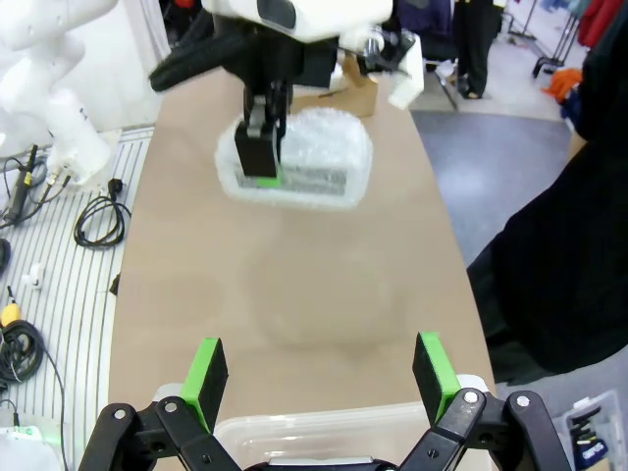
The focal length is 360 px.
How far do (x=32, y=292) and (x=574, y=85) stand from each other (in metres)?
3.531

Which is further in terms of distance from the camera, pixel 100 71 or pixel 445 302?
pixel 100 71

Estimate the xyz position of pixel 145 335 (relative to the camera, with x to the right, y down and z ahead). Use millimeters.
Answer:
(-269, 146, 513)

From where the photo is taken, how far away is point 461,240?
1.665 meters

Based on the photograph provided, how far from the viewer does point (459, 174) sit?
1.880 meters

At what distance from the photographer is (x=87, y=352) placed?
2.029 ft

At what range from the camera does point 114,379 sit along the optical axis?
18.58 inches

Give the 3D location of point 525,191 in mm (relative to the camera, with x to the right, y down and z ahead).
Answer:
(1239, -301, 1844)

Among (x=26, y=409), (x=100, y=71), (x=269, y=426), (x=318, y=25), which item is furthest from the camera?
(x=100, y=71)

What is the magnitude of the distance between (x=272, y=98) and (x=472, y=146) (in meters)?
2.078

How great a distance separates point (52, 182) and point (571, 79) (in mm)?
3388

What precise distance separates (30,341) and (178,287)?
435 millimetres

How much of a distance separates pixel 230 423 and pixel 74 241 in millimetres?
669

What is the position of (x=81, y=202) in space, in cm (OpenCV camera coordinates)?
(-62.0, -10.8, 80.9)

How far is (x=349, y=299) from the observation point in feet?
1.799

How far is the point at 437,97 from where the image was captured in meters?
2.234

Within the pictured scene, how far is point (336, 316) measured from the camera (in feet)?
1.754

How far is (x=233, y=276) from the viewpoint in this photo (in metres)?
0.567

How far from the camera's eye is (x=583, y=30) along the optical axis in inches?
93.57

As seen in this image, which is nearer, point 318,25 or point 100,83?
point 318,25

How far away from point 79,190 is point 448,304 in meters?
0.922

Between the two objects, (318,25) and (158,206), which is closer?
(318,25)

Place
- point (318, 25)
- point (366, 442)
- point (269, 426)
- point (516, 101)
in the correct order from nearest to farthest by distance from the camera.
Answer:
point (318, 25)
point (269, 426)
point (366, 442)
point (516, 101)
